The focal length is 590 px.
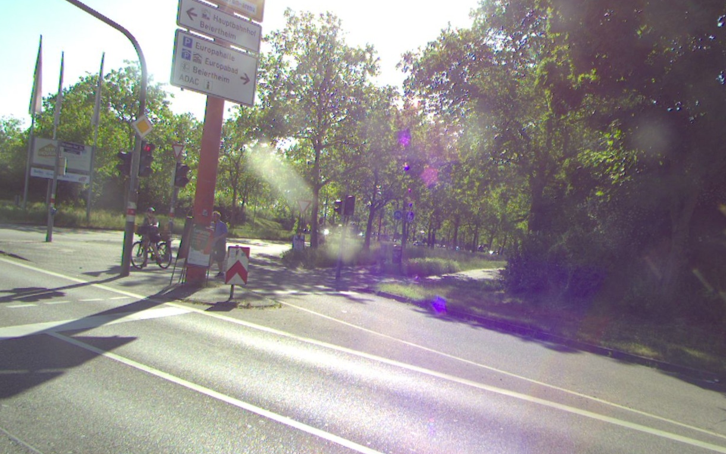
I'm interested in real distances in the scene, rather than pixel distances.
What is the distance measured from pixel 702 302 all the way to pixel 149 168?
42.4ft

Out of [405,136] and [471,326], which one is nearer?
[471,326]

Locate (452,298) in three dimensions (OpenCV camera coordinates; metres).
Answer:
(2.75, 2.07, 17.57)

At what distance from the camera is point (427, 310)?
49.7 ft

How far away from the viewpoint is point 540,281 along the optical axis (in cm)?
1648

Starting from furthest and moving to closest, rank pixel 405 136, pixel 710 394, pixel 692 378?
pixel 405 136, pixel 692 378, pixel 710 394

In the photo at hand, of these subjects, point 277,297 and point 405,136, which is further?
point 405,136

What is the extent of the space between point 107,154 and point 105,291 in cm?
3259

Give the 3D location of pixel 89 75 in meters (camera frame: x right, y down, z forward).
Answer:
(-18.18, -9.67, 41.33)

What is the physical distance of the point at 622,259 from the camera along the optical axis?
1535 centimetres

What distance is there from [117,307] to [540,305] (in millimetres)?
10304

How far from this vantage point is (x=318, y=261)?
26681 millimetres

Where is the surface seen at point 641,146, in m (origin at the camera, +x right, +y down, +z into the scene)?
(5.87, -1.63, 11.99)

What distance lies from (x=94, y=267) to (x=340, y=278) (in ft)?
30.0

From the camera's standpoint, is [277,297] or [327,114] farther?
[327,114]

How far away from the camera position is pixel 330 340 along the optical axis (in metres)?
9.03

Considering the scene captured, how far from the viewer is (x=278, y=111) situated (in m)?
33.7

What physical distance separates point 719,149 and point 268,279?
41.7ft

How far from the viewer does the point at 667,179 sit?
1222 cm

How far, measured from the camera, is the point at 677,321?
42.2 feet

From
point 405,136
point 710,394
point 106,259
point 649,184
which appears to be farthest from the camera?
point 405,136

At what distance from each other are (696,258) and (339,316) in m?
9.90

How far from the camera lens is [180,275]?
16.2 metres
